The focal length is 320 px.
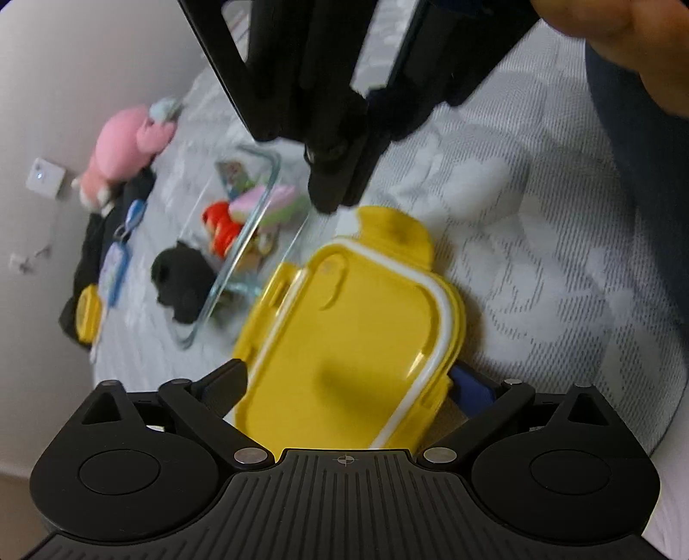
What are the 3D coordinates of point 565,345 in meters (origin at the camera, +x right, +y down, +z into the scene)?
(0.110, 0.031, 0.133)

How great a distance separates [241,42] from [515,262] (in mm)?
1029

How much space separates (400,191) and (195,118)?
730mm

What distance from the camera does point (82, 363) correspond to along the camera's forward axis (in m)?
1.188

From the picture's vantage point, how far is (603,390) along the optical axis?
11.4 cm

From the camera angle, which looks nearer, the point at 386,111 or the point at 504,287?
the point at 386,111

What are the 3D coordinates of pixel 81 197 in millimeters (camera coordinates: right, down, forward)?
(-930, -306, 820)

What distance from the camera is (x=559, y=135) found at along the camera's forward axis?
15.7 centimetres

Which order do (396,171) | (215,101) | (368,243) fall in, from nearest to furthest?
(368,243) → (396,171) → (215,101)

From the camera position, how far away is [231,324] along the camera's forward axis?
0.306m

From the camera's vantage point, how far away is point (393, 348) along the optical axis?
146 mm

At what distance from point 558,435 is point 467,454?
0.079ft

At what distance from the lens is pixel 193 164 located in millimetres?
543

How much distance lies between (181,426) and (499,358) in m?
0.149

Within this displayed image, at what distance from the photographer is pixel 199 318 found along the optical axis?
0.820 ft

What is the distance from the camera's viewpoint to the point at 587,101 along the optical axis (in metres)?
0.146

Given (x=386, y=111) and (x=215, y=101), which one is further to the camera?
(x=215, y=101)

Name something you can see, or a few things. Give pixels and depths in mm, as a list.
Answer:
- white seal [443, 320]: 133 mm
